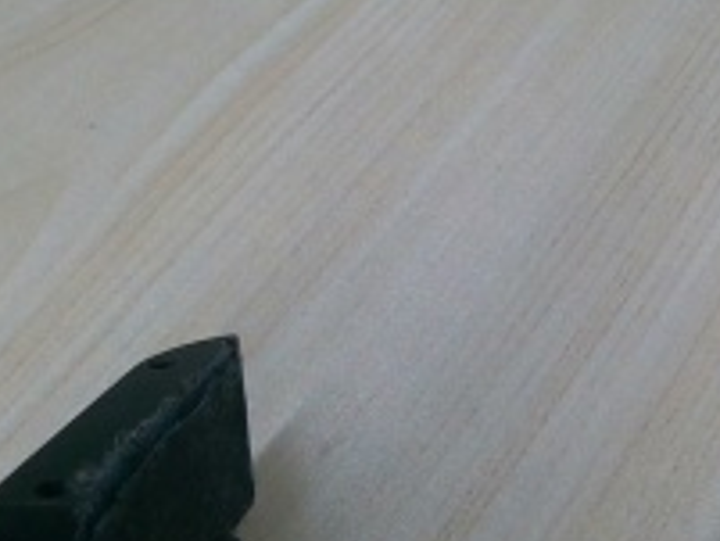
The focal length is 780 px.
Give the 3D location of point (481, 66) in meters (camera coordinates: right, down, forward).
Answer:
(0.022, -0.037, 0.142)

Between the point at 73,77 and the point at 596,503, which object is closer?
the point at 596,503

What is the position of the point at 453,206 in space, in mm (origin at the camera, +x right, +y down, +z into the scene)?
(15, -10, 126)

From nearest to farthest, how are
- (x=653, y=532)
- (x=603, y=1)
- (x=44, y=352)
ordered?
(x=653, y=532)
(x=44, y=352)
(x=603, y=1)

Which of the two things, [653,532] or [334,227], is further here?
[334,227]

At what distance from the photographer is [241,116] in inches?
5.61

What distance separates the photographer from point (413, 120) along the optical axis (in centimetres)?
13.7

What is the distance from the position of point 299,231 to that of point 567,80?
0.055 meters

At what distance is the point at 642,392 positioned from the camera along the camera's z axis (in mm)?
105

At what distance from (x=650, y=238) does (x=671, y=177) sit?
1.3 centimetres

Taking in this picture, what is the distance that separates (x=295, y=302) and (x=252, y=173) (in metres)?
0.027

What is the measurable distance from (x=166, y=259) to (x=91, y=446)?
0.202 feet

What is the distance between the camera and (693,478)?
97mm

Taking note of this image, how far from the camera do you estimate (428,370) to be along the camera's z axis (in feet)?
0.365

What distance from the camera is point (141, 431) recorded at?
0.072 m

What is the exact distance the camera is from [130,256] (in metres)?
0.129

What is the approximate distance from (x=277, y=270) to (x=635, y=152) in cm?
6.2

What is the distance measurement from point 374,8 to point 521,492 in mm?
97

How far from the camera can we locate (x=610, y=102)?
13.4 centimetres

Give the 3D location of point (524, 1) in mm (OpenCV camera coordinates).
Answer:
(32, -51, 150)

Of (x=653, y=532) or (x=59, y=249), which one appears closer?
(x=653, y=532)

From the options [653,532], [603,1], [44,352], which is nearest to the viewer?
[653,532]

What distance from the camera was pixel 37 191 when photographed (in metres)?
0.139
